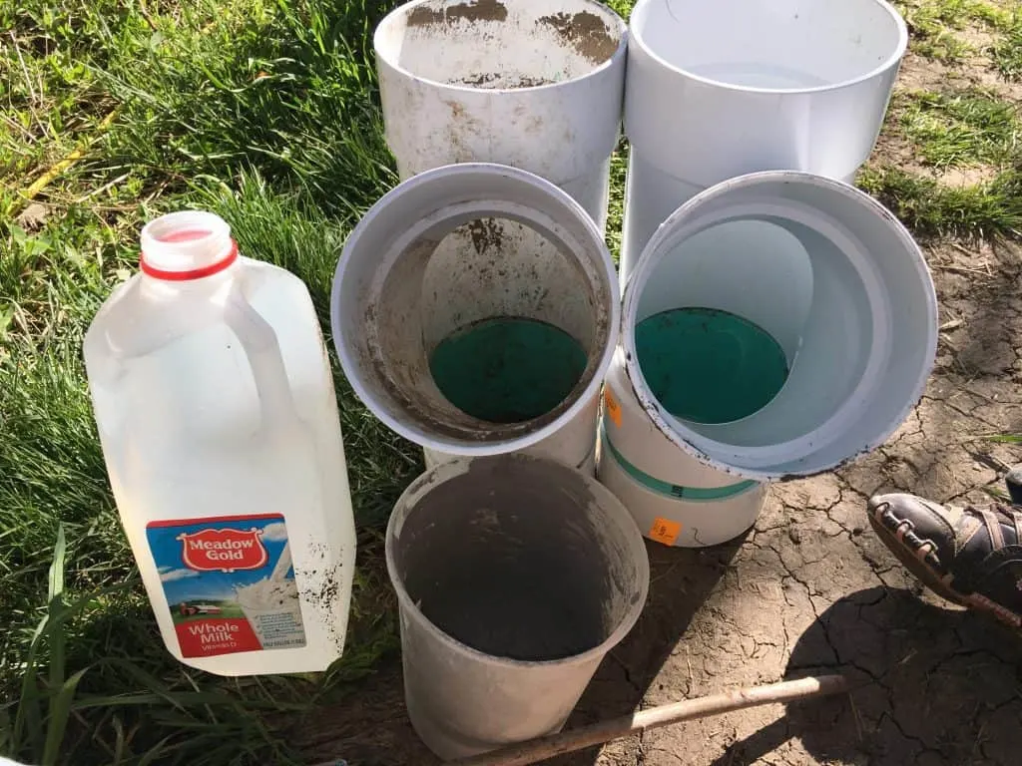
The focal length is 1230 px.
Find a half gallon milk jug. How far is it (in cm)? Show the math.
Pixel: (224, 454)
Opposite edges: (175, 216), (272, 670)
Size in pixels = sqrt((272 - 175)**2 + (670 - 216)**2) = 464 px
True size ~ 22.5 cm
Depth = focal length * true size / size in pixels = 1230 * 22.5 / 464 = 59.6 cm
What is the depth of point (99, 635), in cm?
69.1
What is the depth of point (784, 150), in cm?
61.7
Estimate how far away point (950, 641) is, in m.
0.73
